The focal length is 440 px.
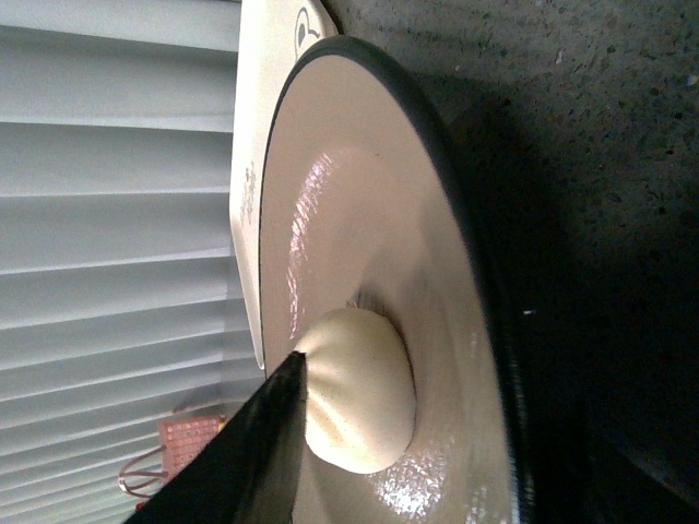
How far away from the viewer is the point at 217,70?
54.7 centimetres

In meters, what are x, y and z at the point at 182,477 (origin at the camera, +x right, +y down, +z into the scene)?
(-0.025, 0.032, 0.065)

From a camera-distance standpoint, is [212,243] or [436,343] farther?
[212,243]

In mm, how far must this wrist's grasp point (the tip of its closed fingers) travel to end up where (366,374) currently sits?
37

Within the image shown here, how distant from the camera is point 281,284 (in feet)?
0.79

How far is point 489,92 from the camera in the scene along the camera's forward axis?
0.14 meters

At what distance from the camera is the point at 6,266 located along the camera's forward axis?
25.67 inches

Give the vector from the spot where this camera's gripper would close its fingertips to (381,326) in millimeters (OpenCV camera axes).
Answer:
(3, -2, 47)

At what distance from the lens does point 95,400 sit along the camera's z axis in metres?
1.09

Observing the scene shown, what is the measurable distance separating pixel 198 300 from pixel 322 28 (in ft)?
2.41

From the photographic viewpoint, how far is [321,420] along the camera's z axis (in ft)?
0.45

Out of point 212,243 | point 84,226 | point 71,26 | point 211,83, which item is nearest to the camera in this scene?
point 71,26

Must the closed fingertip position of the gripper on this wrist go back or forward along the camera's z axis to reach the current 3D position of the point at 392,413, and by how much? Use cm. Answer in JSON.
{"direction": "forward", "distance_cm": 3.6}

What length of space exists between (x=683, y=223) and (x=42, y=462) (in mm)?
1610

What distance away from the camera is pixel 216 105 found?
0.55 m

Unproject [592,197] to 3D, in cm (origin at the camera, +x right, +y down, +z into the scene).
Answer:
(6.0, -1.7, 10.7)

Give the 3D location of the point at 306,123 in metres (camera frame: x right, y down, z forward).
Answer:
(-0.017, -0.056, 0.170)

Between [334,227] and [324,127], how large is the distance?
0.05 m

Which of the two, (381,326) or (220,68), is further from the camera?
(220,68)

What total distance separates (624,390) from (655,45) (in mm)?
77

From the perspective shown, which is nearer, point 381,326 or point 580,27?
point 580,27

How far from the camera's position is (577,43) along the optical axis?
0.351 ft

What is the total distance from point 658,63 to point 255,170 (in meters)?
0.45

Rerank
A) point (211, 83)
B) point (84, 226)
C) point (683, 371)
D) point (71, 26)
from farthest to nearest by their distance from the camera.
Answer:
1. point (84, 226)
2. point (211, 83)
3. point (71, 26)
4. point (683, 371)

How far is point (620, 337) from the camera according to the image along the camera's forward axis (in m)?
0.10

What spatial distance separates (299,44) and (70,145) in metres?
0.42

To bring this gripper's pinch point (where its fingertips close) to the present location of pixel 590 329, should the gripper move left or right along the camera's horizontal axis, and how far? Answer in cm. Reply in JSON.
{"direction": "right", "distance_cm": 5.4}
